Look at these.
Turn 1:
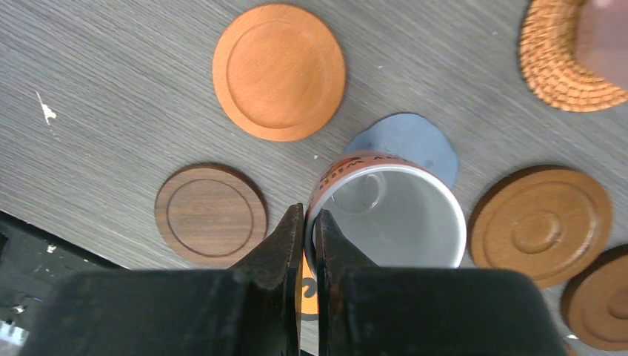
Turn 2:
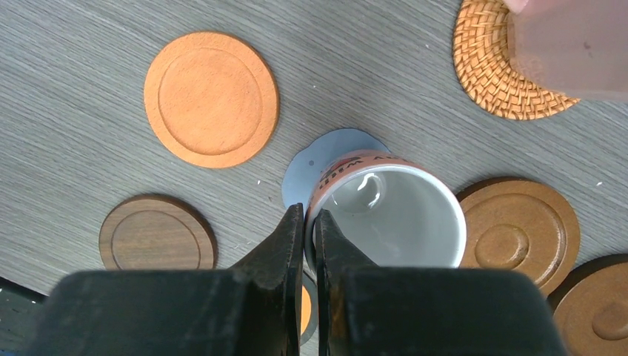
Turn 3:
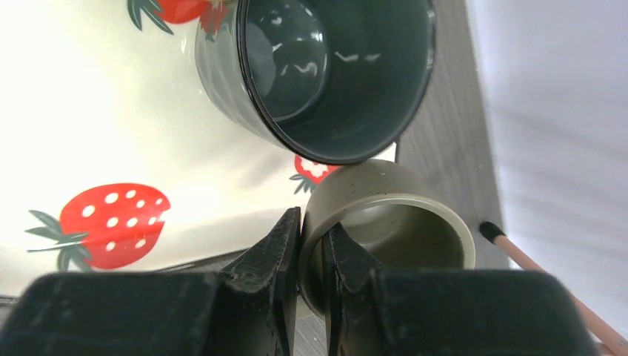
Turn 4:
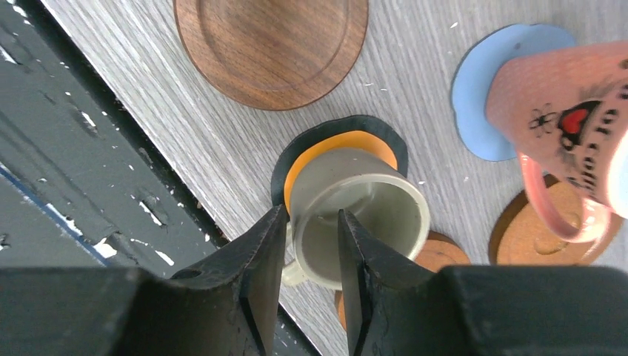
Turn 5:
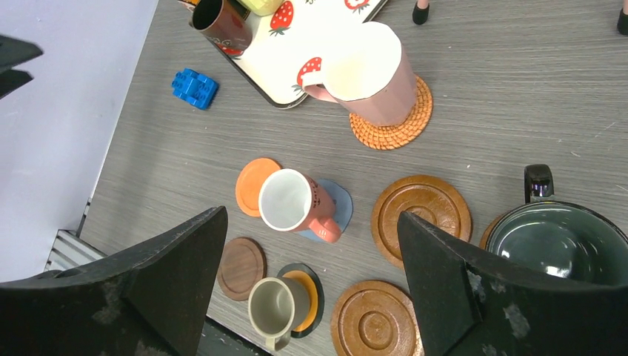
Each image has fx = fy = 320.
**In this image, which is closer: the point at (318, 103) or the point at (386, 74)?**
the point at (386, 74)

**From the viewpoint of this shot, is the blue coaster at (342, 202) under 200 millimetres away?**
no

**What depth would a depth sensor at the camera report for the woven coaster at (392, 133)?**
about 397 millimetres

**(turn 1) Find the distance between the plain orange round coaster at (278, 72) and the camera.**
about 216 millimetres

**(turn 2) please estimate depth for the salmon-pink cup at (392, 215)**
about 184 millimetres

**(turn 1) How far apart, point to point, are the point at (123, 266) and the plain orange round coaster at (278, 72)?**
about 214 millimetres

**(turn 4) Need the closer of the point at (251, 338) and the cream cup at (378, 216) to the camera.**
the point at (251, 338)

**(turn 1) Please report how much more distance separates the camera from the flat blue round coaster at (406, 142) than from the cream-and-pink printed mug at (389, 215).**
about 50 millimetres

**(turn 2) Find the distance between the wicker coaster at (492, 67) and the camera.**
about 207 millimetres

